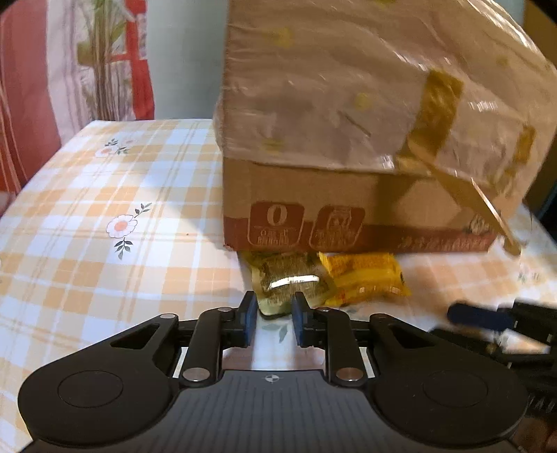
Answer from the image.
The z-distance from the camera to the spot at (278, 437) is 41 mm.
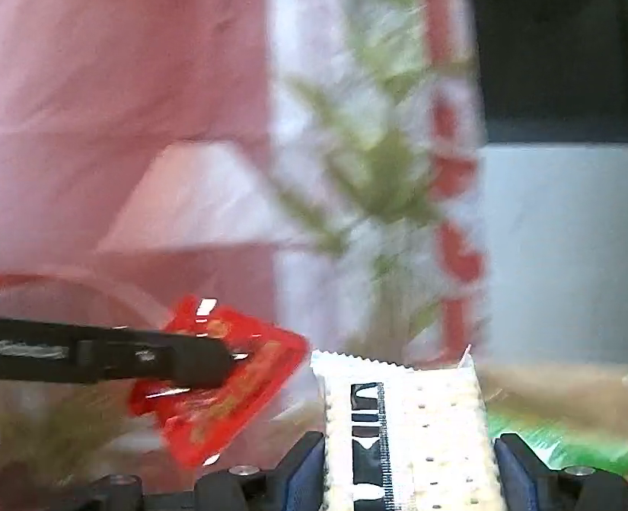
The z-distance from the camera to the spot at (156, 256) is 608 mm.
